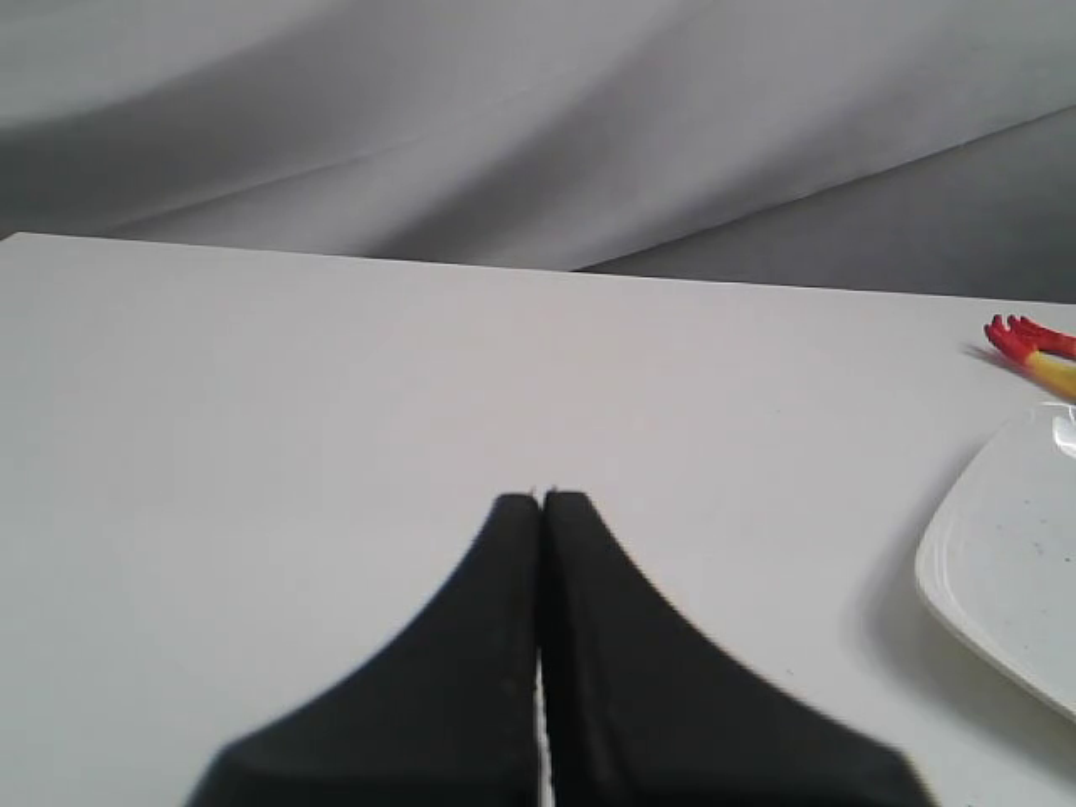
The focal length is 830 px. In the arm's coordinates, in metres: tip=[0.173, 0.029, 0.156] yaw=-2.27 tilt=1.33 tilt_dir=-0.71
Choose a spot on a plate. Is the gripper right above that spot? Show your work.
Plate: pixel (1009, 564)
Where the gripper would land: below the image
Gap right in the image: about 0.226 m
Gap up in the image: about 0.188 m
Image right, in the arm's axes = (cos(yaw), sin(yaw)) = (cos(-2.27), sin(-2.27)) = (-0.644, -0.765)
Image up, in the arm's axes = (-sin(yaw), cos(yaw)) = (0.765, -0.644)
Move = gap right * image right + gap up * image up = 0.226 * (-0.644, -0.765) + 0.188 * (0.765, -0.644) = (-0.002, -0.294) m
Goal = tip + move = (0.173, 0.029) + (-0.002, -0.294) = (0.171, -0.265) m
Distance to move = sqrt((-0.002)^2 + (-0.294)^2) = 0.294 m
Lined up (within 0.02 m)? 0.294 >= 0.02, so no
